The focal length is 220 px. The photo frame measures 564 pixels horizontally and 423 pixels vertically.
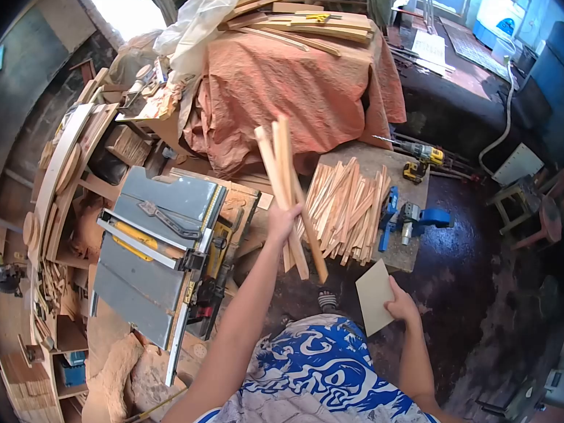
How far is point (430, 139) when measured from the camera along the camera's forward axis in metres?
1.575

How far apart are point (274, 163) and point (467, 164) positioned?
2.052 metres

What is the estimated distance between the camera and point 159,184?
2.905ft

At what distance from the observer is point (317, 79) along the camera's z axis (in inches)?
30.42

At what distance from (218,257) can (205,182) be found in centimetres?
37.4

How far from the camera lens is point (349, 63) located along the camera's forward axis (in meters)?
0.670

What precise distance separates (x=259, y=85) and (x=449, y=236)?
5.569ft

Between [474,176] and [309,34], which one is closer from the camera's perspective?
[309,34]

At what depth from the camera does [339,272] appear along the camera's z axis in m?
1.497

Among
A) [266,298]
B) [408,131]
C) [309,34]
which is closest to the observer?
[266,298]

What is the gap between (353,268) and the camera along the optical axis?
147.3 cm

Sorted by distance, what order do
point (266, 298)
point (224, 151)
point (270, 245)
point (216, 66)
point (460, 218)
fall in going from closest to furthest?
point (266, 298) < point (270, 245) < point (216, 66) < point (224, 151) < point (460, 218)

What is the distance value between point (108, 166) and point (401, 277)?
2.767m

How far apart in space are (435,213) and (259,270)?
765mm

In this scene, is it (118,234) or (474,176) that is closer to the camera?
(118,234)

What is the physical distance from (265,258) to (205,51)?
998 millimetres

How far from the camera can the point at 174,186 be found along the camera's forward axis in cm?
85.1

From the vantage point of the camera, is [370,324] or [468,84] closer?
[370,324]

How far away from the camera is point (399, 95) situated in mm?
1088

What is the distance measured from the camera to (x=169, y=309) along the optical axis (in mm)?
689

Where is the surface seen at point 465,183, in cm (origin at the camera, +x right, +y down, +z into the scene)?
(165.4, -28.4, 151.8)

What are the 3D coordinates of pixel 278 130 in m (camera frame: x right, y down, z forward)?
(-0.010, -0.200, 0.527)

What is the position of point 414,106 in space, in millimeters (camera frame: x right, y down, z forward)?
(1044, -859, 1418)
